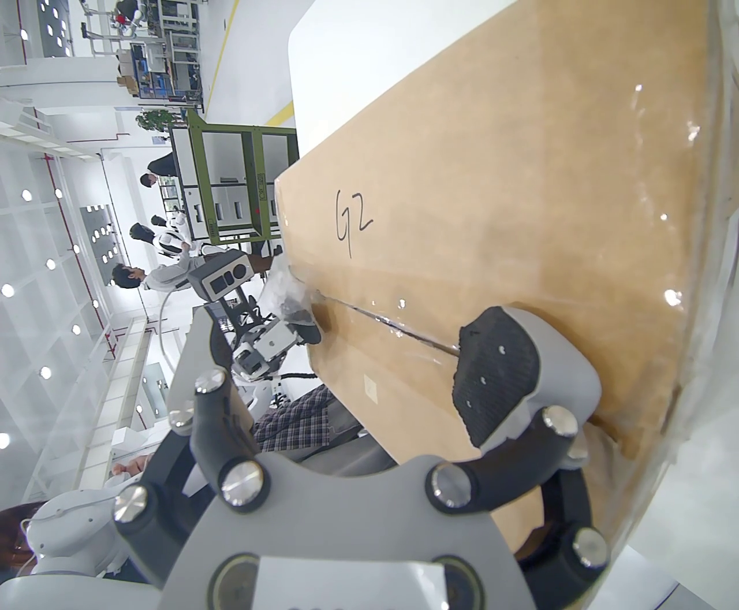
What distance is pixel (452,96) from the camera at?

9 cm

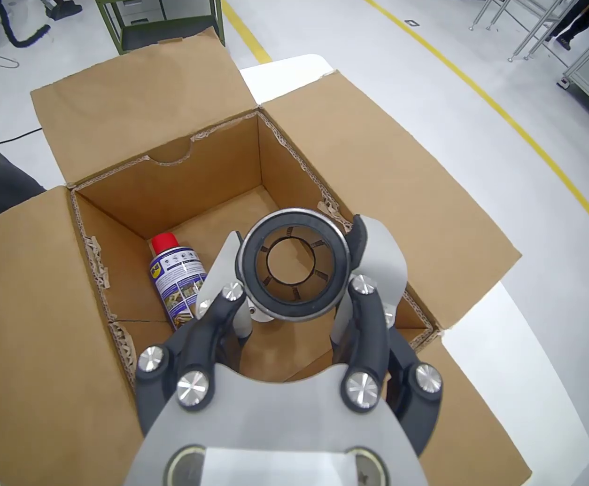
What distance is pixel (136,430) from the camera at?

15 cm

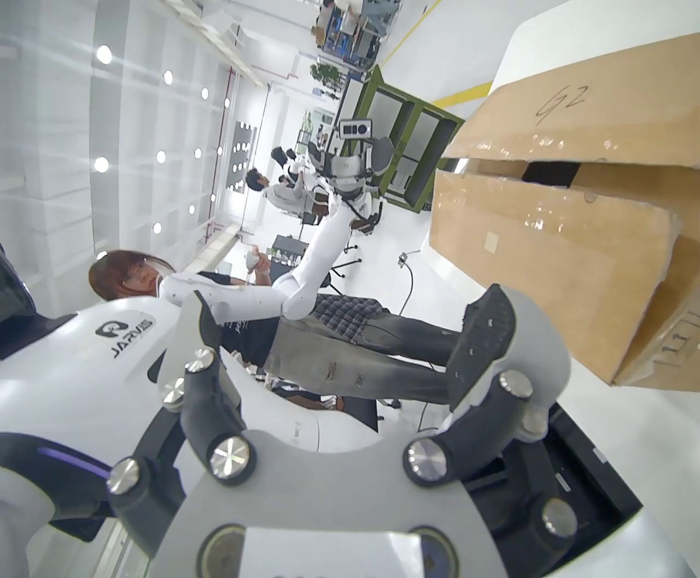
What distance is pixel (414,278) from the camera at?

198 cm

